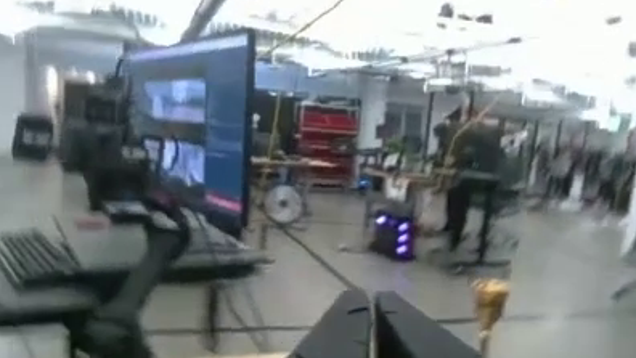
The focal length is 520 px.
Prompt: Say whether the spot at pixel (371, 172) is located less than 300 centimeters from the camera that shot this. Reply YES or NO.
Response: NO

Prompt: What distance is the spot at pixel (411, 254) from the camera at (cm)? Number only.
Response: 552.3

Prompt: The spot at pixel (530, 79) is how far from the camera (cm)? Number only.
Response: 606.5

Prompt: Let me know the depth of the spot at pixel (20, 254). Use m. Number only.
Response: 1.386

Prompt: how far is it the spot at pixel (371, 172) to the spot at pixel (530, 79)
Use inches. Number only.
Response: 83.1

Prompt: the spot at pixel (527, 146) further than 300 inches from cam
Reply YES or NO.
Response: NO

